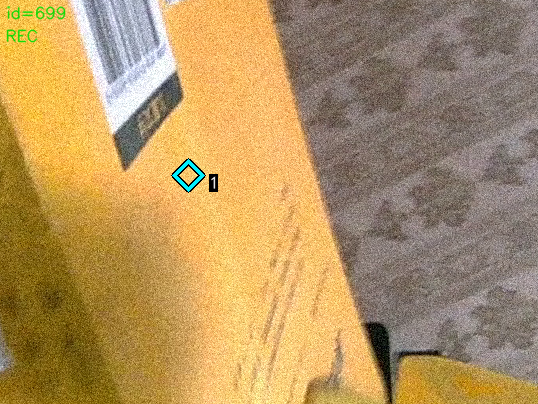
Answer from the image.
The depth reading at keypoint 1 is 12.0 cm.
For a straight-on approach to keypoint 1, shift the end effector 0.9 cm left and 1.7 cm up.
